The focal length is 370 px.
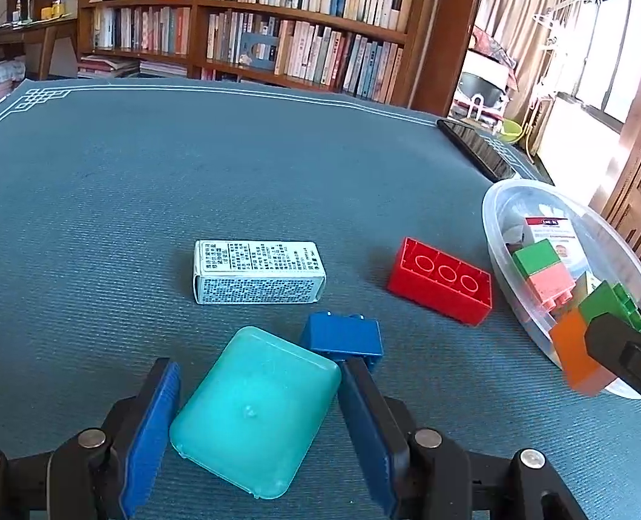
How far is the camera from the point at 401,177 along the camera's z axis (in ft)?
1.136

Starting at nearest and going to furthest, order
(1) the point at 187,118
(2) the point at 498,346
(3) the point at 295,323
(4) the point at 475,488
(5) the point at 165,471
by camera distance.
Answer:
1. (4) the point at 475,488
2. (5) the point at 165,471
3. (3) the point at 295,323
4. (2) the point at 498,346
5. (1) the point at 187,118

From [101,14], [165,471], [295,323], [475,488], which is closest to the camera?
[475,488]

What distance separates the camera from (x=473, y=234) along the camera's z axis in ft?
0.986

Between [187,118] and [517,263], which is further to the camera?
[187,118]

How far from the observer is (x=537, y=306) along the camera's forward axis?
19.8 centimetres

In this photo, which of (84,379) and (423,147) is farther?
(423,147)

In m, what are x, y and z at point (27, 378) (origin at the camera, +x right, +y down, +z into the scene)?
(-0.128, 0.053, 0.121)

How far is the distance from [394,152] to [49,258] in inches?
13.49

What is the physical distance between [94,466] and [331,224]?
0.219 m

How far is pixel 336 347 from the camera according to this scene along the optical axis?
146 millimetres

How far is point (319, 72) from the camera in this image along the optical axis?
115.8cm

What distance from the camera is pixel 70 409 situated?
0.394ft

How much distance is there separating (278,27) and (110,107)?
3.329 feet

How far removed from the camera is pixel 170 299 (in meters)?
0.178

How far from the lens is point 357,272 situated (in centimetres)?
22.8

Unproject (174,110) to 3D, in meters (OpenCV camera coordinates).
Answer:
(-0.151, -0.163, 0.355)

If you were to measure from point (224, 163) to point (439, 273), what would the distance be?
0.616 feet

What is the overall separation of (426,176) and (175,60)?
134.9 centimetres

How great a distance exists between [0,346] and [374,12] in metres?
1.242

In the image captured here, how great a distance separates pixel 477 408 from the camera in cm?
17.5

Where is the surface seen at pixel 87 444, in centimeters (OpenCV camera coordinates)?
(-5.0, 4.2, 6.3)

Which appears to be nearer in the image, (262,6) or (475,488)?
(475,488)
